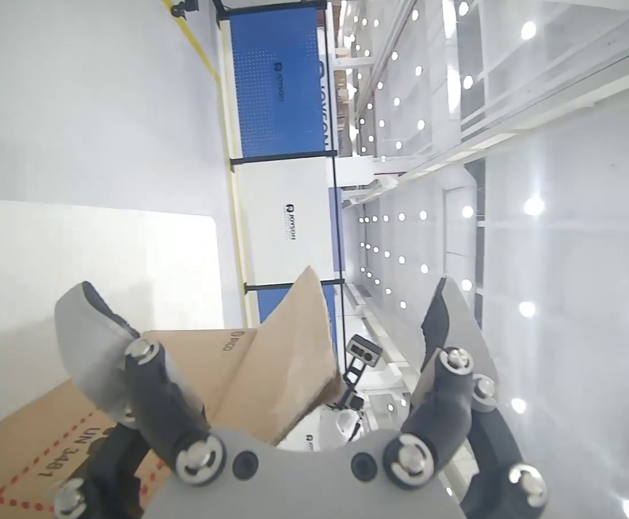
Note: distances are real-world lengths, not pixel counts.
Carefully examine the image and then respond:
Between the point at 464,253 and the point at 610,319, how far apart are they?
2.625 metres

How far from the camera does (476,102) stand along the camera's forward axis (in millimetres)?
4796

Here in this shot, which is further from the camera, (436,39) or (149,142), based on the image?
(436,39)

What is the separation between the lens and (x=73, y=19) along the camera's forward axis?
95.9 cm

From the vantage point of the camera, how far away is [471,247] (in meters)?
5.543

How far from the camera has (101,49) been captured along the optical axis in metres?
1.119

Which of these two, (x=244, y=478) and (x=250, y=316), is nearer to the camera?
(x=244, y=478)

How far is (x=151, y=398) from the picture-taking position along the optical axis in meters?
0.065

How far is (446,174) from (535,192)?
1.983m

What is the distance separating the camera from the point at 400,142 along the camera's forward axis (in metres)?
6.547

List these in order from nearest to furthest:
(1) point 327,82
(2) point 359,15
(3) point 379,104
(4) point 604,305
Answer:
(1) point 327,82 → (4) point 604,305 → (2) point 359,15 → (3) point 379,104

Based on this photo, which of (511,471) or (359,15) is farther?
(359,15)

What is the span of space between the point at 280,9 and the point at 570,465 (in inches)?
271.77

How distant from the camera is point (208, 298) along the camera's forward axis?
0.638 meters

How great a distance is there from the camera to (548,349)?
162.40 inches

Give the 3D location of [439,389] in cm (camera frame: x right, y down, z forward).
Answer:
(3.3, 3.4, 7.2)

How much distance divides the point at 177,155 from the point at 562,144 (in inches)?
197.26

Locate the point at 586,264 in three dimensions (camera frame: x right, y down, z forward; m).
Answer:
(3.690, 0.064, 3.638)

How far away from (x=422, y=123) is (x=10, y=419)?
7.016 metres

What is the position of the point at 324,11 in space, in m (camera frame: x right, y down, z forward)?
(0.104, -2.555, 2.832)

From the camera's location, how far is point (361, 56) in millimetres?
4815

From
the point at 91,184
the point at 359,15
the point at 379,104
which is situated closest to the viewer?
the point at 91,184

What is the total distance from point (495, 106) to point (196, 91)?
4.700 meters
